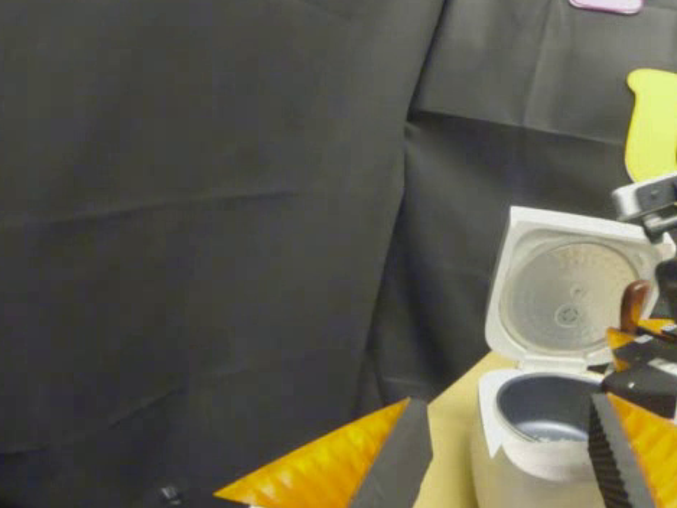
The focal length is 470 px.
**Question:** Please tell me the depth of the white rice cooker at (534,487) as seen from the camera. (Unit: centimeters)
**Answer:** 35.1 cm

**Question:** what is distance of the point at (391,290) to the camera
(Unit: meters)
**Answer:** 1.214 m

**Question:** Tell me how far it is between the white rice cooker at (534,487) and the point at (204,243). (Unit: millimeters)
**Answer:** 633 mm

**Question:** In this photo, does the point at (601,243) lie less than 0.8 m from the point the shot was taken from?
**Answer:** yes

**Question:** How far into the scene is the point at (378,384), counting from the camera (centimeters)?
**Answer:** 125.0 cm

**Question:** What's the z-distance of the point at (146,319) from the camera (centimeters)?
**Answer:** 72.0 cm

